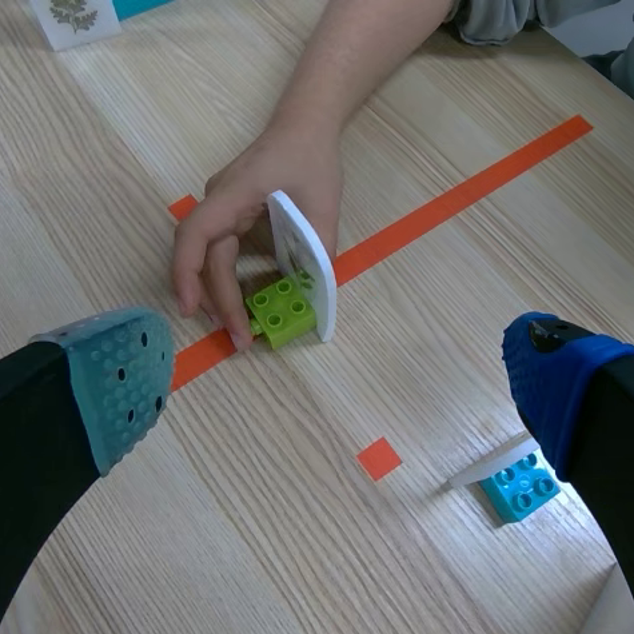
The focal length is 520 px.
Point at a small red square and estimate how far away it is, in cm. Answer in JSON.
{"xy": [377, 459], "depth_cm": 30.8}
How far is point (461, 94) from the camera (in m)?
0.45
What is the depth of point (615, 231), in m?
0.41
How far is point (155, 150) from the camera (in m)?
0.39
